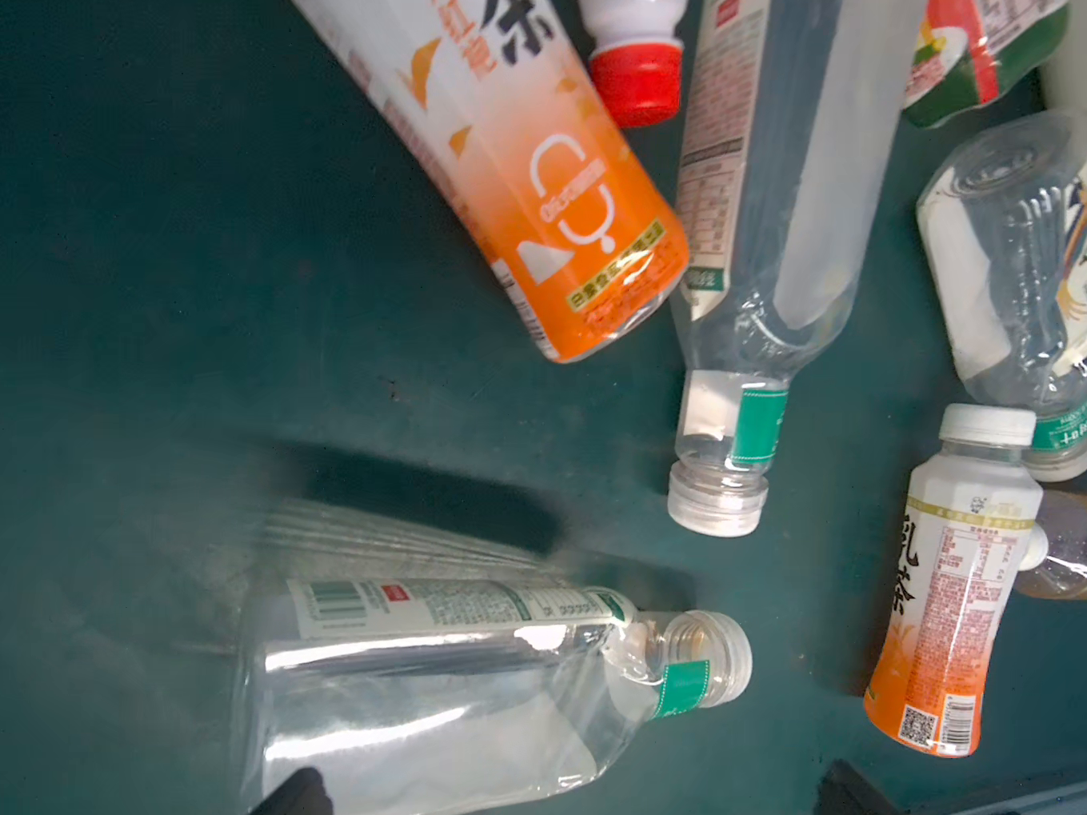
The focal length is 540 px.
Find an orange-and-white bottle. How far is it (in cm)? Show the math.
Pixel: (444, 33)
Opposite edges: (417, 159), (572, 48)
Apparent size = √((572 − 417)² + (159 − 48)²) = 191 px
True size ≈ 5.1 cm
Depth = focal length × true size ÷ apparent size = 540 × 5.1 ÷ 191 = 14.4 cm
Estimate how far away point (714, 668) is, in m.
0.232
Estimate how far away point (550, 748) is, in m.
0.184
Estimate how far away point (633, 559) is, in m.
0.252
